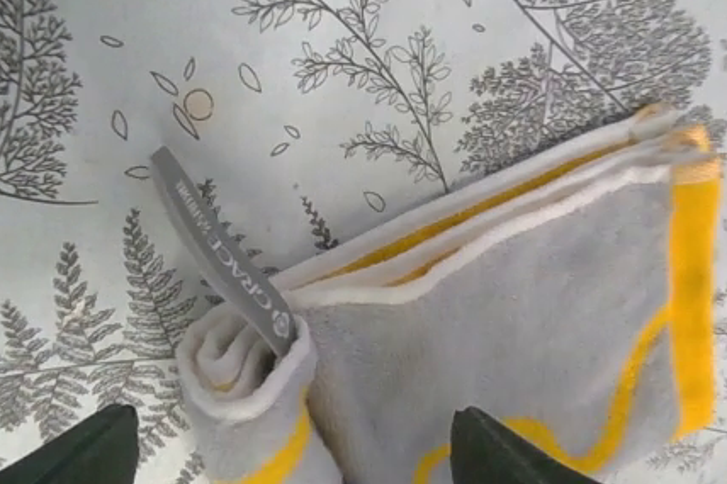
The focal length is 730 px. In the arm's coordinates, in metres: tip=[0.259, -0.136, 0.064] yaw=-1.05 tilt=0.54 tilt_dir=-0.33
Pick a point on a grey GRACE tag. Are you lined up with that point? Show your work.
Grey GRACE tag: pixel (240, 282)
Spot straight below the gripper: (201, 293)
Error right in the image ≈ 0.009 m
Error up in the image ≈ 0.005 m
Image right, in the arm's axes = (cos(yaw), sin(yaw)) = (cos(-1.05), sin(-1.05)) = (0.498, -0.867)
Image up, in the arm's axes = (-sin(yaw), cos(yaw)) = (0.867, 0.498)
Move = error right * image right + error up * image up = 0.009 * (0.498, -0.867) + 0.005 * (0.867, 0.498) = (0.009, -0.005) m
New position = tip + move = (0.259, -0.136) + (0.009, -0.005) = (0.268, -0.141) m
Length of the move = sqrt(0.009^2 + (-0.005)^2) = 0.010 m
Lined up (within 0.02 m)? 0.010 < 0.02, so yes
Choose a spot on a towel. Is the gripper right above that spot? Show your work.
Towel: pixel (515, 304)
Spot straight below the gripper: (201, 293)
Error right in the image ≈ 0.099 m
Error up in the image ≈ -0.020 m
Image right, in the arm's axes = (cos(yaw), sin(yaw)) = (cos(-1.05), sin(-1.05)) = (0.498, -0.867)
Image up, in the arm's axes = (-sin(yaw), cos(yaw)) = (0.867, 0.498)
Move = error right * image right + error up * image up = 0.099 * (0.498, -0.867) + (-0.020) * (0.867, 0.498) = (0.032, -0.096) m
New position = tip + move = (0.259, -0.136) + (0.032, -0.096) = (0.291, -0.232) m
Length of the move = sqrt(0.032^2 + (-0.096)^2) = 0.101 m
Lined up (within 0.02 m)? 0.101 >= 0.02, so no
